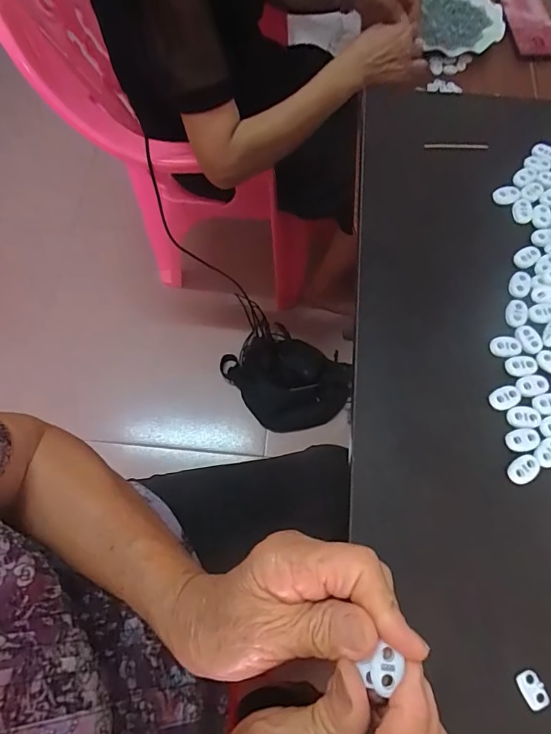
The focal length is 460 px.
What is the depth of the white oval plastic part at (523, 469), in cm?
30.8
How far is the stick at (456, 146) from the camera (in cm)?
41.2
